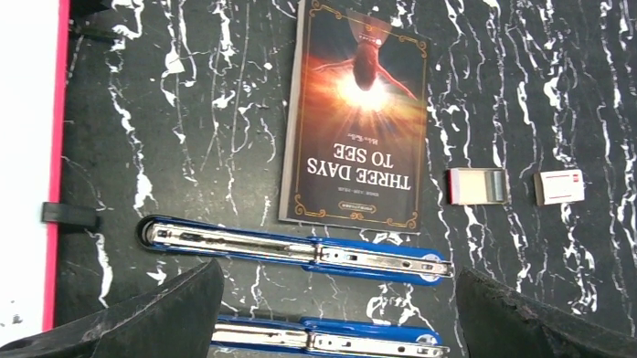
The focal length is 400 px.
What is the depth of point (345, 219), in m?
0.369
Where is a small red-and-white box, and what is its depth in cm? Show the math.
Position in the image: (560, 189)
Edges: (558, 171), (561, 203)
Apparent size = √((561 - 558)² + (203 - 171)²) = 32 px
True size ≈ 3.9 cm
Distance from the camera = focal length · true size / apparent size = 400 · 3.9 / 32 = 48.8 cm
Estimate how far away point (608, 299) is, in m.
0.516
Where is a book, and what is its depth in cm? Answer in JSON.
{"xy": [353, 169], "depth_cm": 37.3}
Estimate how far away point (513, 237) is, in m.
0.459
